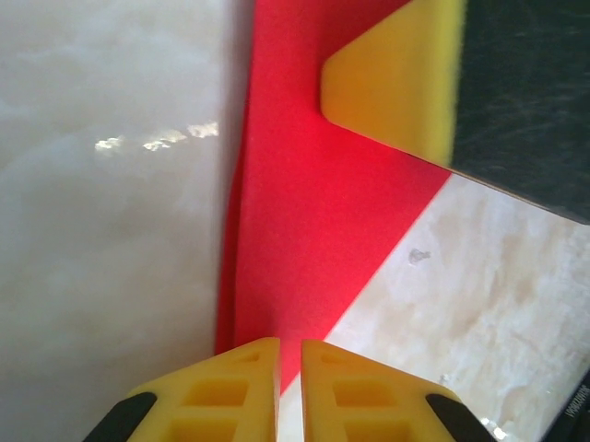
How far ahead along the tool axis is the red paper sheet at pixel x=326, y=198 from the TCP? -> 1.1in
Move the jaws to point at the red paper sheet at pixel x=326, y=198: how far each way? -> 0.4in to the right / 1.3in up
